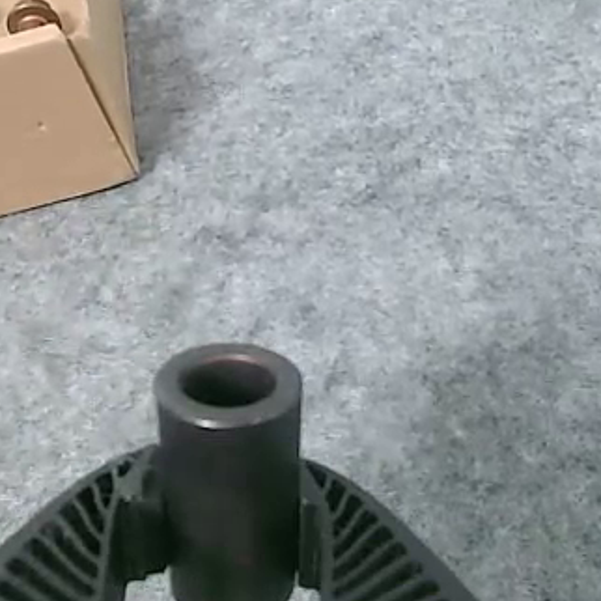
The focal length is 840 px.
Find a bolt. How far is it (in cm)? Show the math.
Location: (30, 12)
Endpoints: (7, 16), (57, 11)
Size in the image = √((57 - 7)² + (16 - 11)²) = 50 px
Real size ≈ 1.9 cm
Distance from the camera = focal length × real size / size in the image = 840 × 1.9 / 50 = 31.9 cm
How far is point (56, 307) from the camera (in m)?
0.28
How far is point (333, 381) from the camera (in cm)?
25.0
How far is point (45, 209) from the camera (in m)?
0.30
